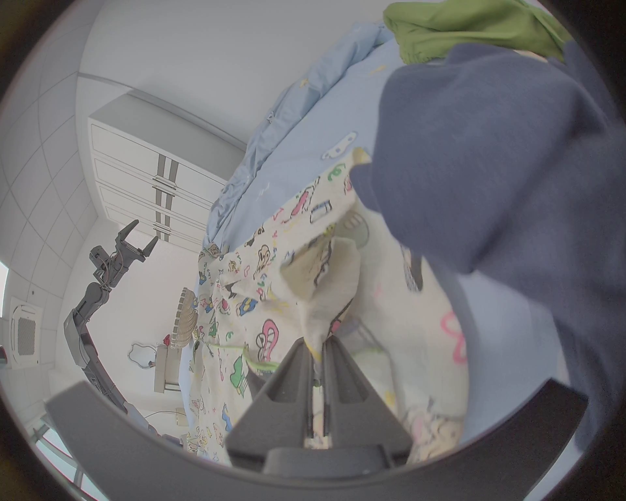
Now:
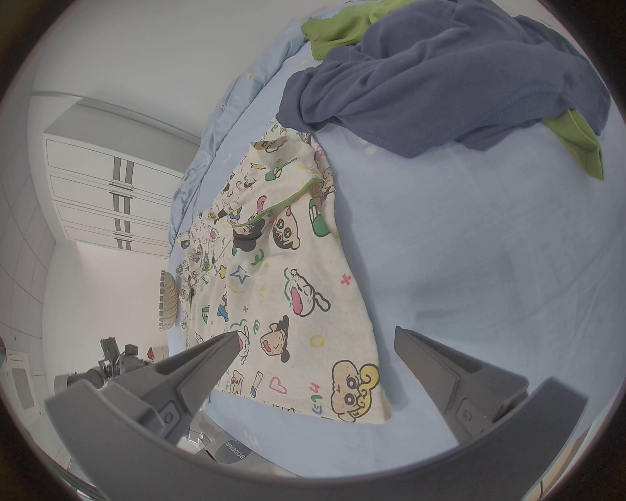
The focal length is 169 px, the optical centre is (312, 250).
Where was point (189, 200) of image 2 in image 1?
[225, 216]
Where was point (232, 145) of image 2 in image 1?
[273, 172]
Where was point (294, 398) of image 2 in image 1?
out of view
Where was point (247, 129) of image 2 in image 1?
[292, 155]
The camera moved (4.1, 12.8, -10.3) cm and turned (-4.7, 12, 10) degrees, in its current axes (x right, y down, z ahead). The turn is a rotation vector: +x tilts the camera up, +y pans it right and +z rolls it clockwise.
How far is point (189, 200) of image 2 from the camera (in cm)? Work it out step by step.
Match in image 1: (225, 216)
Lens distortion: too large to triangulate
Depth by eye ≈ 74.8 cm
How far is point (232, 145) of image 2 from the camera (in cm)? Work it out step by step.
Match in image 1: (273, 172)
Lens distortion: too large to triangulate
Depth by eye ≈ 42.3 cm
